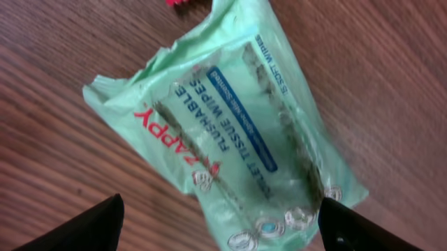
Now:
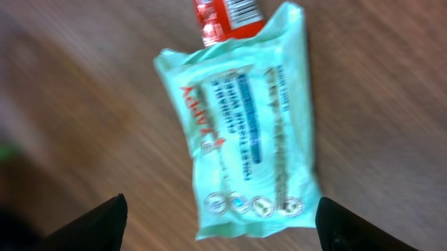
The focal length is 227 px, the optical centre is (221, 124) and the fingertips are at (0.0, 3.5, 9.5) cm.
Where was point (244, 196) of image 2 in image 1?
[272, 217]
